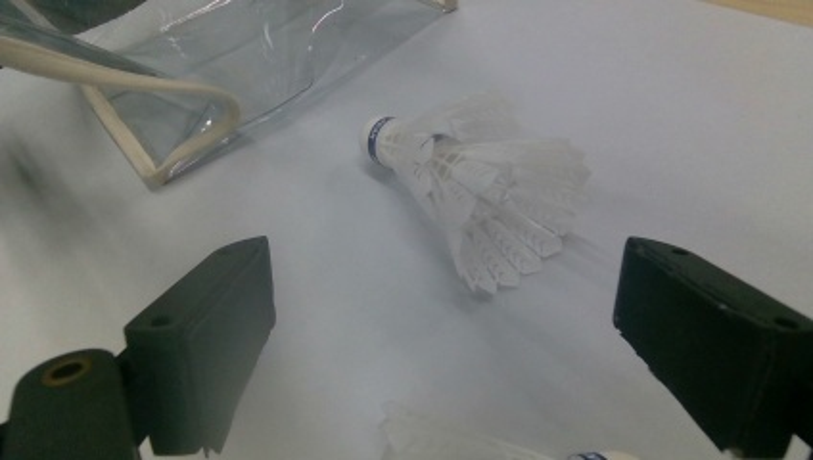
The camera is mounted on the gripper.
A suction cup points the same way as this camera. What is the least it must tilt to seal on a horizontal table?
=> 36°
